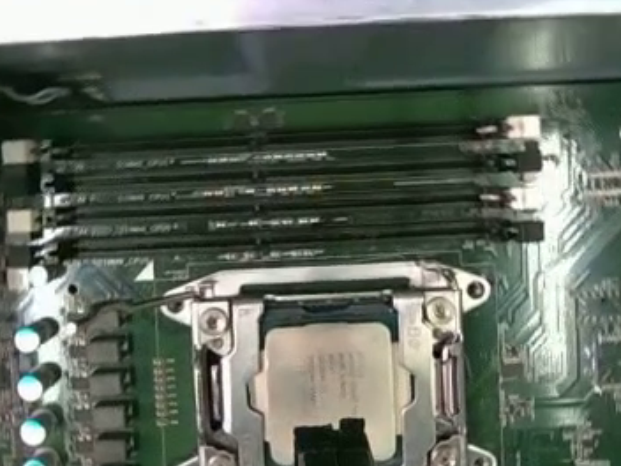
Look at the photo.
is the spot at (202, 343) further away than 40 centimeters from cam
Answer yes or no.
No
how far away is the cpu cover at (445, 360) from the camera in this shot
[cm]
21.8
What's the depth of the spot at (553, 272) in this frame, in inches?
8.8
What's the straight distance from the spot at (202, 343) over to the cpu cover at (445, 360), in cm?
7.5
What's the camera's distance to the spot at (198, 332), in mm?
216
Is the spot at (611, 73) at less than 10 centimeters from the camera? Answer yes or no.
No
